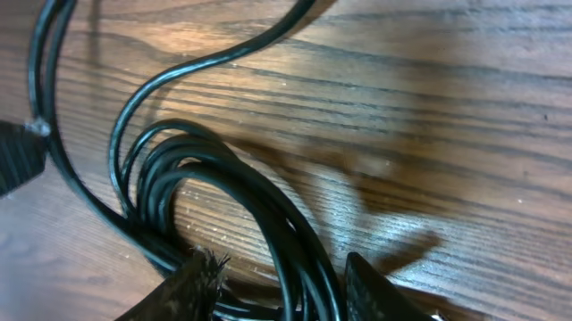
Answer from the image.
[request] Depth of the spot at <388, 231> from the viewer? Round it.
[reply] Its depth is about 0.11 m.
[request] I'm wondering how far the spot at <284, 175> is from the spot at <232, 96>. Round it.
[reply] Just about 0.04 m.
[request] Let me know the depth of the spot at <77, 307>. Round it.
[reply] Approximately 0.23 m.
[request] Say the depth of the spot at <386, 94>. Round it.
[reply] Close to 0.09 m.
[request] Along the viewing direction, how far away is the spot at <539, 160>? Round it.
[reply] Approximately 0.08 m.
